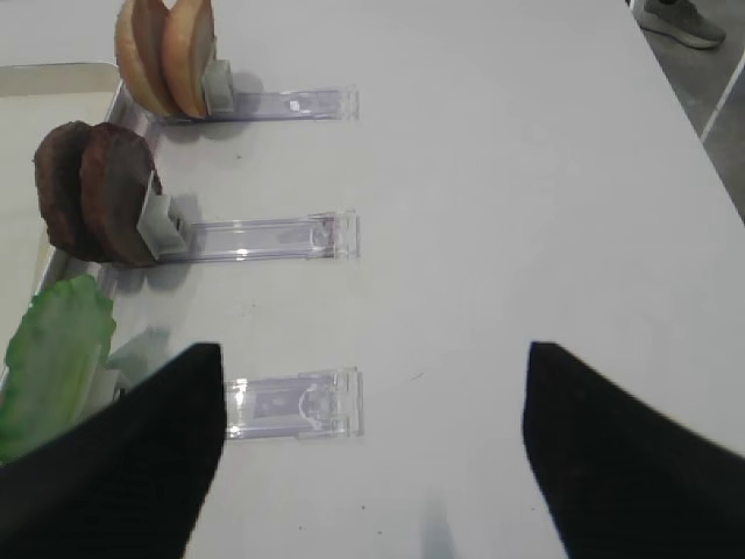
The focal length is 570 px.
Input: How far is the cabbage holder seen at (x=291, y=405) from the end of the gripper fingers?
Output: 8.8 inches
